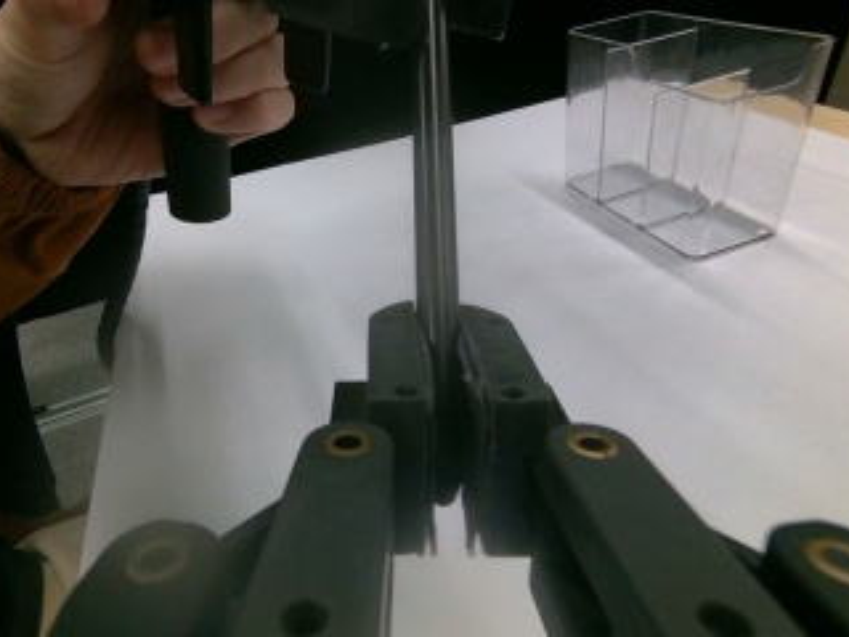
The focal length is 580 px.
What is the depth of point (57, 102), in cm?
21.0
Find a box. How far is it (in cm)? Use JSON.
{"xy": [738, 78], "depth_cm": 27.8}
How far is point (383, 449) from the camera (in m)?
0.070
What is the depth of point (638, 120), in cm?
31.1
